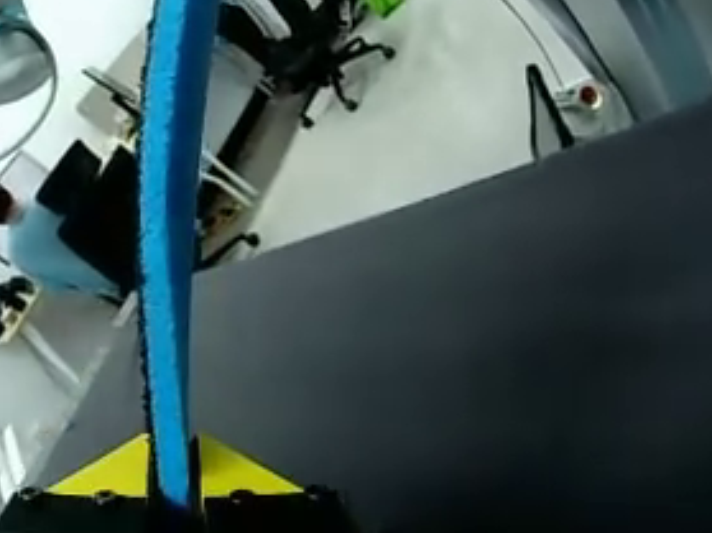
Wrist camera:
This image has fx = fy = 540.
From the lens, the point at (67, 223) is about 177.3 centimeters away.
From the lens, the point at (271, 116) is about 376.7 centimeters away.
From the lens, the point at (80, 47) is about 298.9 centimeters away.
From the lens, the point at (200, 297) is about 67.9 centimeters away.
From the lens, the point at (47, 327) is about 223.7 centimeters away.
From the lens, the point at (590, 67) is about 70.7 centimeters away.
